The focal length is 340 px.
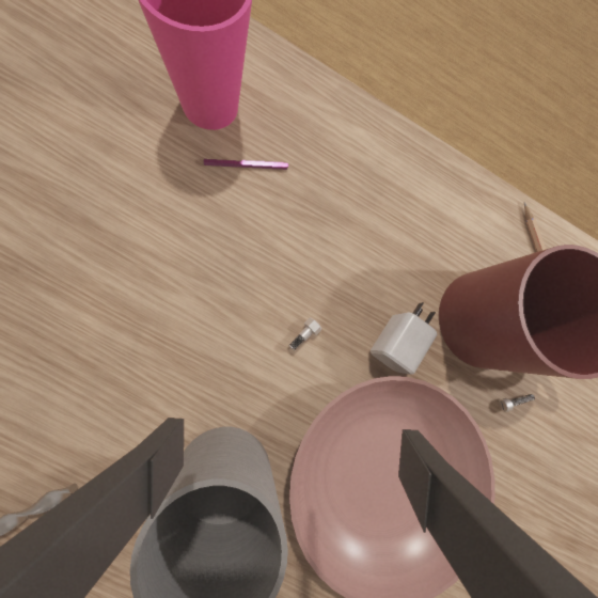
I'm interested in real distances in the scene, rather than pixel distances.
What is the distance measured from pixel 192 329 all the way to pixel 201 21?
9.07 inches

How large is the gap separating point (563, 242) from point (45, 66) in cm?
50.0

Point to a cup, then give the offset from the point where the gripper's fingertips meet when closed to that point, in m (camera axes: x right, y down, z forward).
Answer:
(202, 53), offset (-0.057, -0.201, 0.093)

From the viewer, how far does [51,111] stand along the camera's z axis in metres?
0.274

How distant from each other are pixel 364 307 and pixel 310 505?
0.533 feet

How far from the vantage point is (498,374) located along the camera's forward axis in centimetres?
31.0

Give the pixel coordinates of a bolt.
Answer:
[305, 333]

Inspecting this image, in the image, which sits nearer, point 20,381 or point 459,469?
point 20,381

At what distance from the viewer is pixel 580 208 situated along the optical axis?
1.382 m

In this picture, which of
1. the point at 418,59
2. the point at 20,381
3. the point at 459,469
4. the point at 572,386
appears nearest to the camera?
the point at 20,381

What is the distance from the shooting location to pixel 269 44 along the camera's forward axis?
12.35 inches

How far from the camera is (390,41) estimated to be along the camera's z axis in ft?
4.371

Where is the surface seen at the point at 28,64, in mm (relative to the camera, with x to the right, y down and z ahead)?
(-222, -192, 275)

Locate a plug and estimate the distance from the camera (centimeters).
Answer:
(405, 341), 26.1 centimeters

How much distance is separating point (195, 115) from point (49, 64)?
130 mm

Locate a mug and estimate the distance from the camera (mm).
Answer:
(215, 525), 249 mm

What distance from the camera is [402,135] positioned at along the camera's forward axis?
0.325 m

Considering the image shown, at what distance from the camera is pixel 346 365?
28.7cm

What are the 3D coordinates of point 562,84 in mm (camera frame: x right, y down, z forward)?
(1137, -925, 1449)

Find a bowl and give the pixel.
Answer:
[367, 494]

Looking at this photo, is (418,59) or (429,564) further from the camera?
(418,59)

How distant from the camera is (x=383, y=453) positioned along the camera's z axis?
0.916 feet
